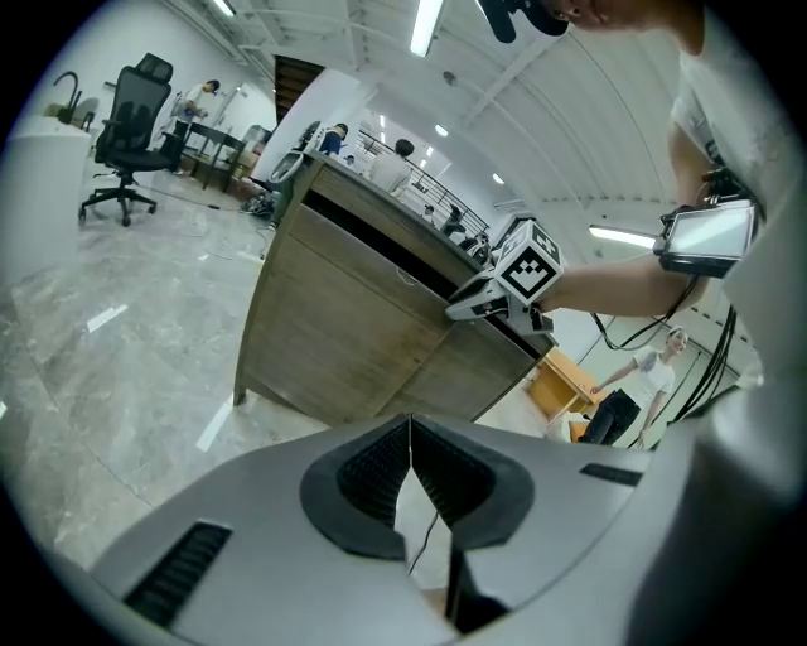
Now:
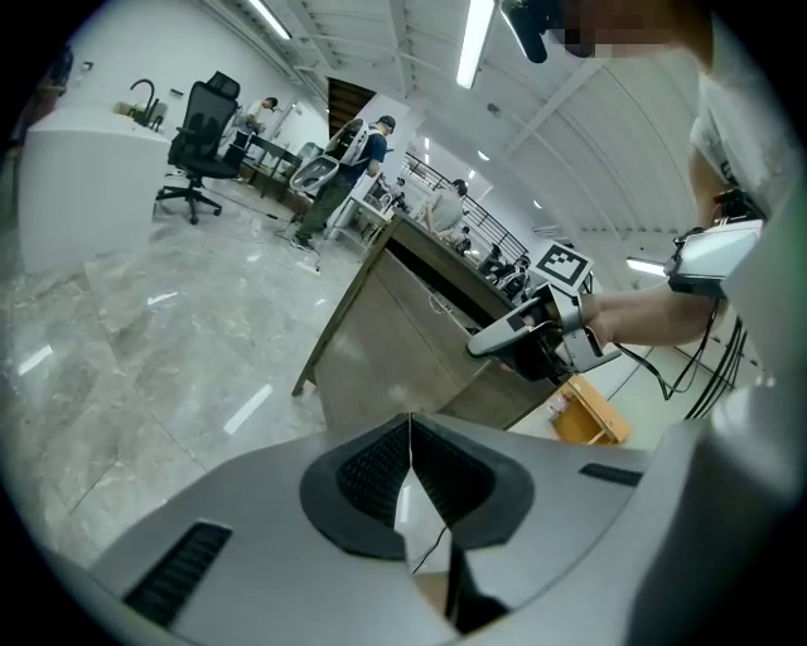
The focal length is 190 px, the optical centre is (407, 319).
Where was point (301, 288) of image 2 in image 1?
[244, 280]
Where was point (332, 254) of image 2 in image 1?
hidden
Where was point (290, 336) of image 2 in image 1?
[230, 336]
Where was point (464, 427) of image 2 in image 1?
on the gripper
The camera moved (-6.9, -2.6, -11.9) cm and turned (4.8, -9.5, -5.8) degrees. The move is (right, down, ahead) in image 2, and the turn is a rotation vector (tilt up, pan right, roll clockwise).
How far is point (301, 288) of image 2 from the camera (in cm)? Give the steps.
Match in image 1: (244, 280)
Lens distortion: too large to triangulate
Estimated depth ≈ 129.4 cm
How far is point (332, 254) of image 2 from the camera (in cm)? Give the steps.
Match in image 1: hidden, so can't triangulate
Estimated depth ≈ 226.5 cm
